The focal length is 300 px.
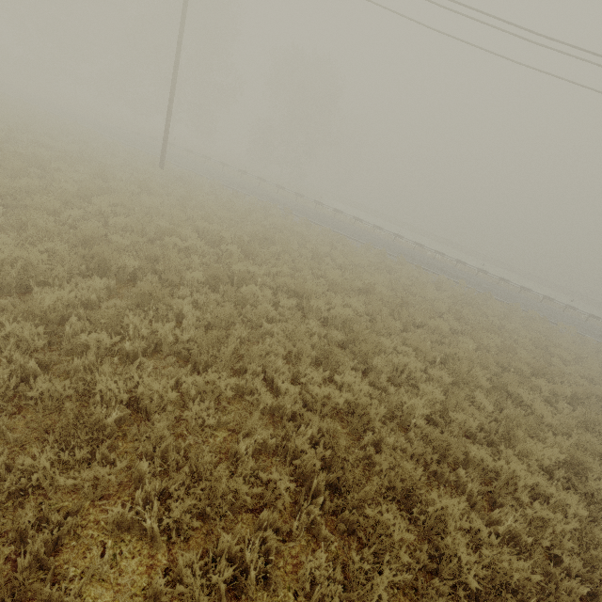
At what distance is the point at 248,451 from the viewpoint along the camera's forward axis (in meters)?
3.80

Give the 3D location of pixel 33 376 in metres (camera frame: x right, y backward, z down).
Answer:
(-3.35, -3.77, 0.95)

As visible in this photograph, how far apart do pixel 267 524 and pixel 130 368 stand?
8.69 ft

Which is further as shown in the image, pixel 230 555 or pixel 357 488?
pixel 357 488

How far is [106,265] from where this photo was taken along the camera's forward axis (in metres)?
6.84

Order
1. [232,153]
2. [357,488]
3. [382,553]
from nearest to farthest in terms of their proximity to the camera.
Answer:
1. [382,553]
2. [357,488]
3. [232,153]

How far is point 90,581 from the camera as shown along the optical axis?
2502 mm

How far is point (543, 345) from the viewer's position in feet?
42.5

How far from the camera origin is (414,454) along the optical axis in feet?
16.4

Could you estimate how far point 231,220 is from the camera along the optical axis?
14.1 meters

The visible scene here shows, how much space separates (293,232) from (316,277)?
5806 millimetres

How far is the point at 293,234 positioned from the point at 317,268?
4.00 meters

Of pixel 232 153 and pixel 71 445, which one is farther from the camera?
pixel 232 153

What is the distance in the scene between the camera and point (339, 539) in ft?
11.3

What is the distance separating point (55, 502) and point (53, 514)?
1.28 feet

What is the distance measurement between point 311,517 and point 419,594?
1.42 meters

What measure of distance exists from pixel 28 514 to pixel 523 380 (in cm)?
1050

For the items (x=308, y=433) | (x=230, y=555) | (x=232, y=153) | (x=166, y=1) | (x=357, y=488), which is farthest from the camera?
(x=232, y=153)

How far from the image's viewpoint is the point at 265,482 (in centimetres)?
370

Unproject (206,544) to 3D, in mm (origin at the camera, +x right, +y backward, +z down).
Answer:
(-944, -3006, 2428)

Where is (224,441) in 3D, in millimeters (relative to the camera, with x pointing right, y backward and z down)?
(-1039, -4078, 1905)

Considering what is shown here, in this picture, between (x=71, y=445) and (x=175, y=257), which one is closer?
(x=71, y=445)
